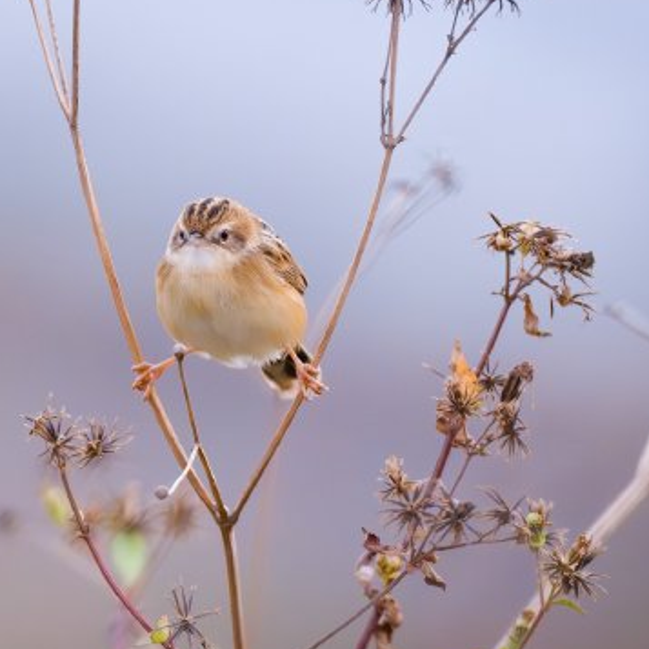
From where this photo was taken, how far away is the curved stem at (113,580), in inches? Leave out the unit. 18
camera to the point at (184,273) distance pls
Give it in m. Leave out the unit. 0.58
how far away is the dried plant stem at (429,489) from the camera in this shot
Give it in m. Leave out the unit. 0.45
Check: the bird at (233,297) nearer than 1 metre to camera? yes
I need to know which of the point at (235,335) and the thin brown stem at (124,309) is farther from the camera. point at (235,335)
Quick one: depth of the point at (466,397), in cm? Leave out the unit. 45
